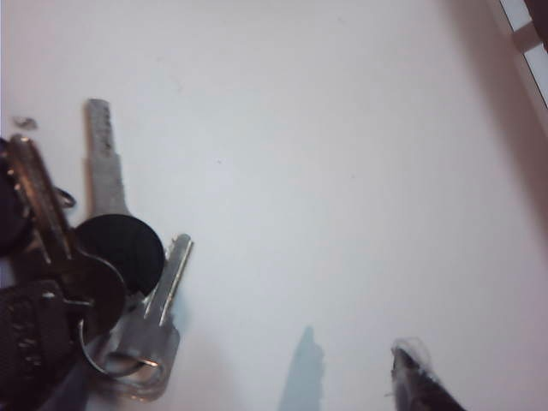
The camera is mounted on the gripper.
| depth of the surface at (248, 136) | 15.9 centimeters |
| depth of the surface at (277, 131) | 16.9 centimeters |
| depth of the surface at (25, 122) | 11.3 centimeters |
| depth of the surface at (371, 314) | 17.1 centimeters |
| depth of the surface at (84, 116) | 12.3 centimeters |
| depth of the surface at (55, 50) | 12.3 centimeters |
